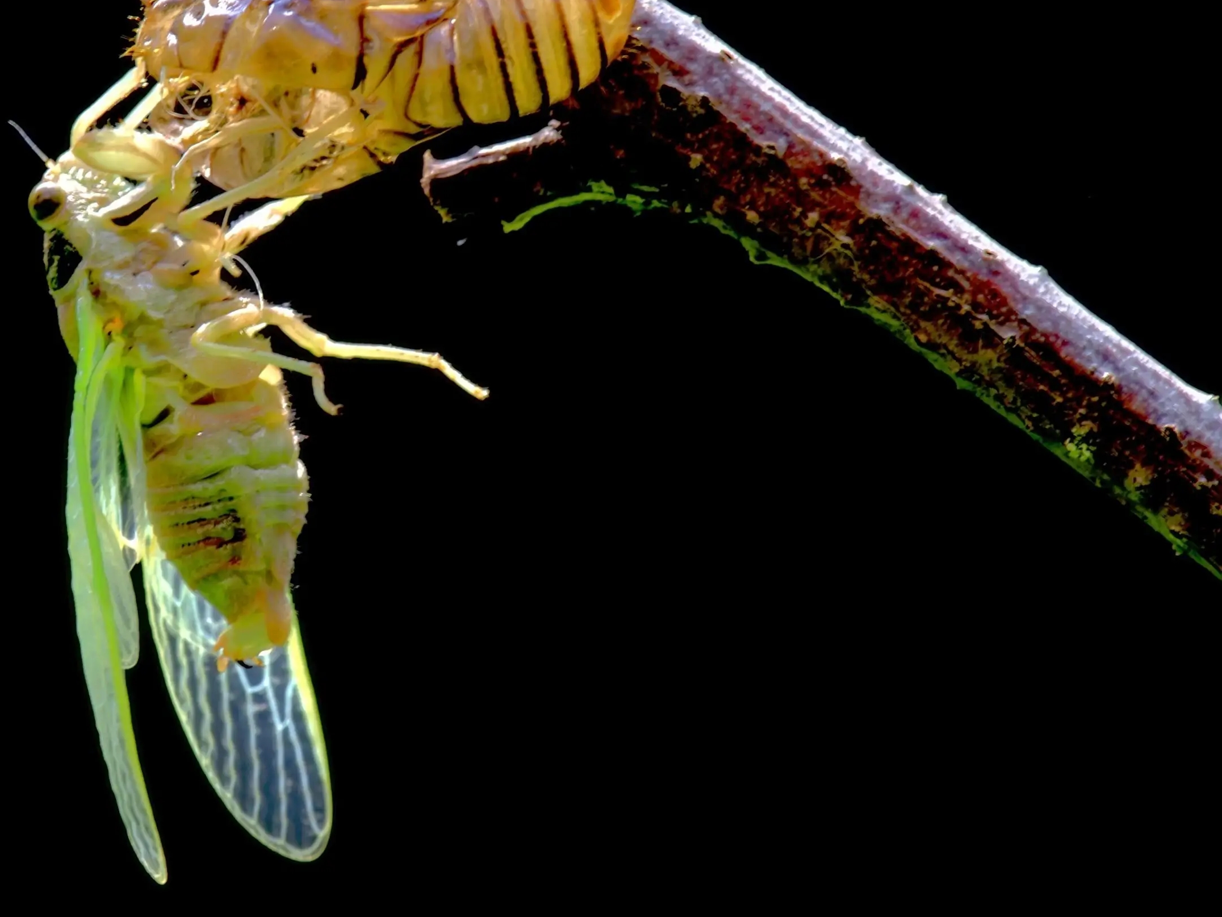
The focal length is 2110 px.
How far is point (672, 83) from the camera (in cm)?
9.2
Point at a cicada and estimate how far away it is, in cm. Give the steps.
Position in the image: (184, 480)
Edge pixels: (132, 137), (268, 844)
Apparent span = √((268 − 132)² + (844 − 137)²) = 720 px
Real span ≈ 3.6 cm
Distance from the camera = focal length × real span ÷ apparent span = 2110 × 3.6 ÷ 720 = 10.6 cm
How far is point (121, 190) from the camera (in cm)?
10.7
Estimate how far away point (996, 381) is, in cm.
9.3
